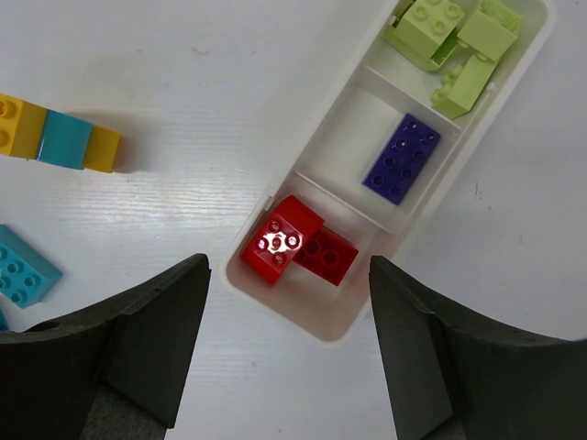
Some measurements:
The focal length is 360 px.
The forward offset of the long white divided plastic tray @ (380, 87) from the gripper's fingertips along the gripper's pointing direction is 6.3 in.
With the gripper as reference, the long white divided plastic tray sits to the right.
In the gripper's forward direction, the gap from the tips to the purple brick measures 5.4 in.
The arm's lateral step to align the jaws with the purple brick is 3.5 in to the right.
